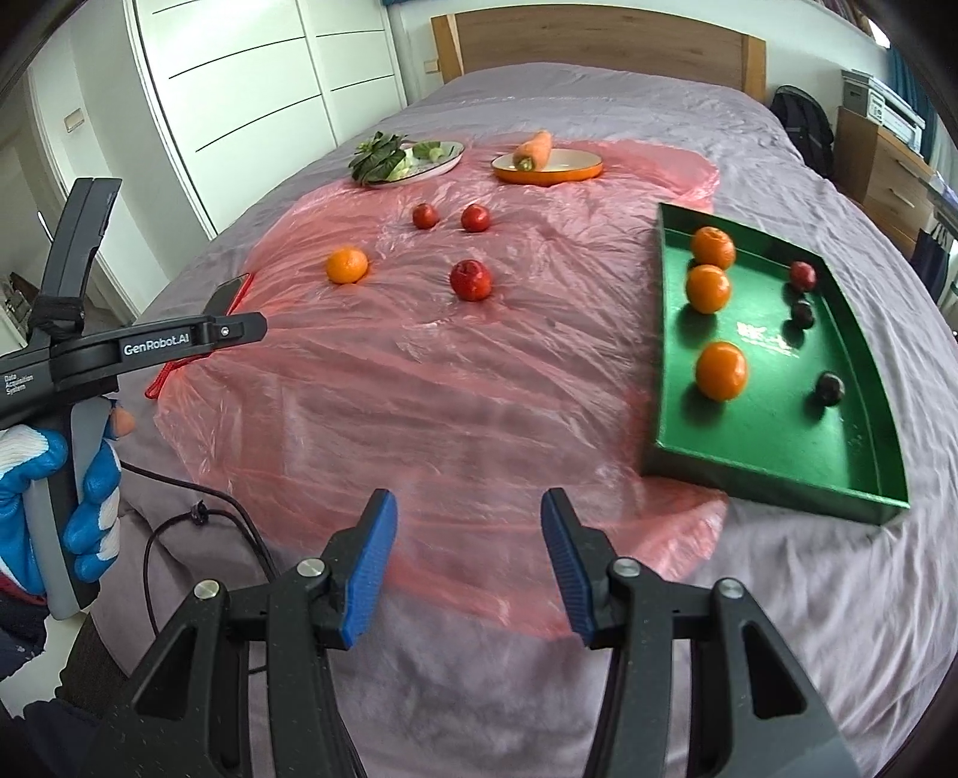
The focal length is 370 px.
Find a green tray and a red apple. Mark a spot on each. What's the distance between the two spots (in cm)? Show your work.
Green tray: at (773, 447), depth ~ 17.6 cm
Red apple: at (470, 279), depth ~ 28.8 cm
Offset in the image plane ~ 23.2 cm
Depth offset = 28.8 - 17.6 = 11.2 cm
Total distance = sqrt(offset in the image plane**2 + depth offset**2) = sqrt(23.2**2 + 11.2**2) = 25.8 cm
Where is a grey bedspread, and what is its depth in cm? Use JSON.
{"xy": [440, 695], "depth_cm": 13.9}
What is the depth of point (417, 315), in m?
0.29
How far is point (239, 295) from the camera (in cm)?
40.6
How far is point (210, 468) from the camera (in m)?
0.25
